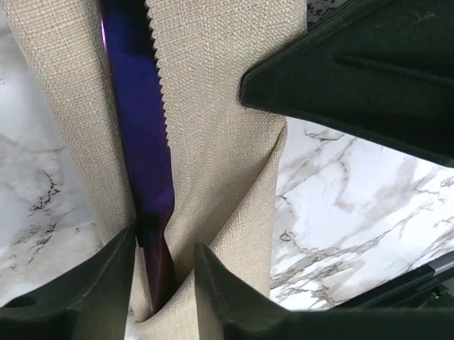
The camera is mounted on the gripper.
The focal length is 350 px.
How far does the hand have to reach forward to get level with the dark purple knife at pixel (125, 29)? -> 2.6 cm
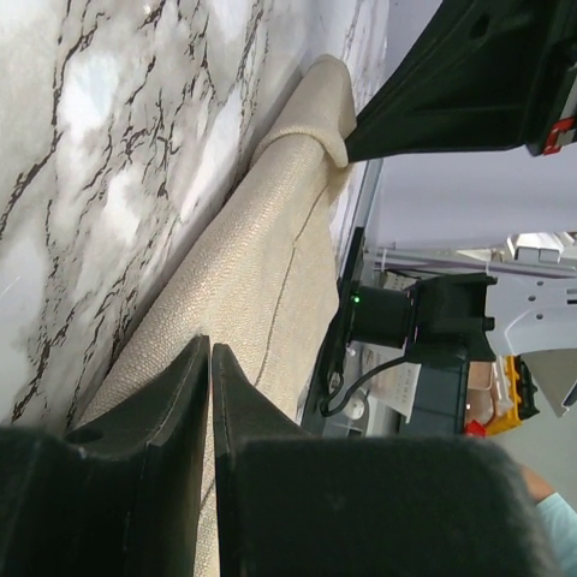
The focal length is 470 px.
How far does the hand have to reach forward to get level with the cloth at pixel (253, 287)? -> 3.4 cm
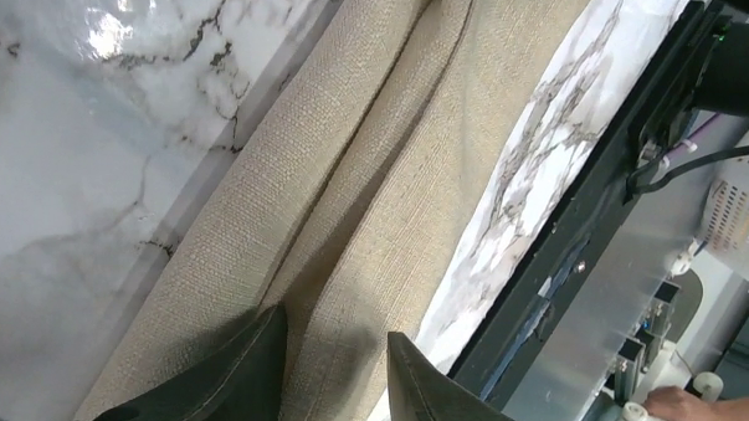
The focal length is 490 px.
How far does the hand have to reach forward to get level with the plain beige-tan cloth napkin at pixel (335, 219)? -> 2.4 cm
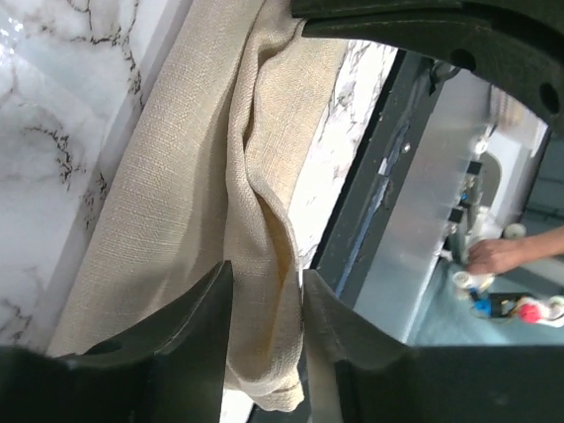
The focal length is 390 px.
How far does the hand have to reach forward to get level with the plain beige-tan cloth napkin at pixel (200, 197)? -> 3.1 cm
